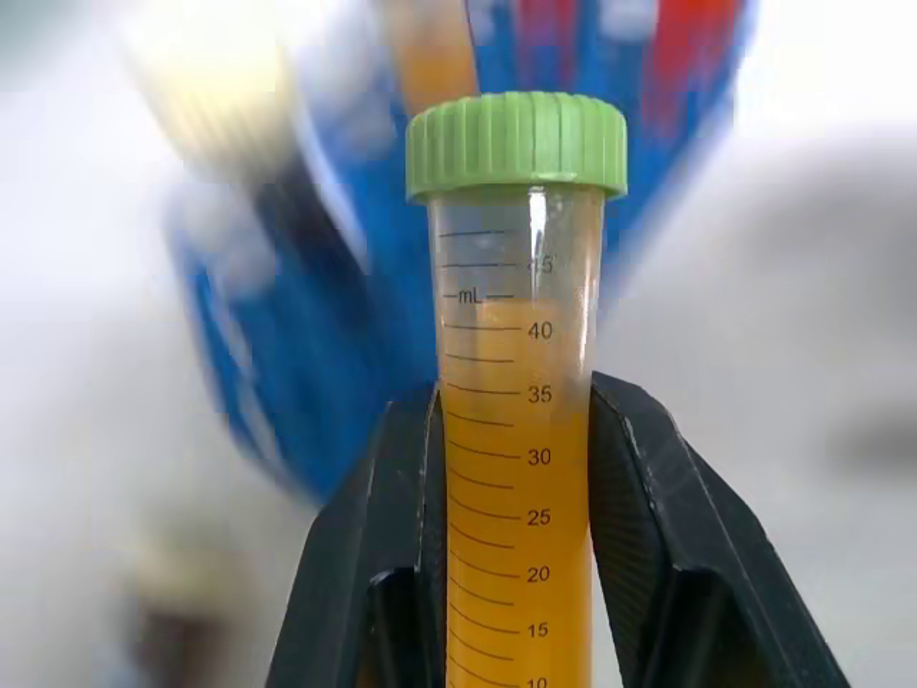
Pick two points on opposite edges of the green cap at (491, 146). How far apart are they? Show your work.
Physical span ~ 3.3 cm
Endpoints: (406, 149), (627, 142)
Span in pixels = sqrt((627 - 406)**2 + (149 - 142)**2) = 221 px
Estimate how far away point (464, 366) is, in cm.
8.6
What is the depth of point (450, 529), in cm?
9.2
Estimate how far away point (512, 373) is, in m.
0.083
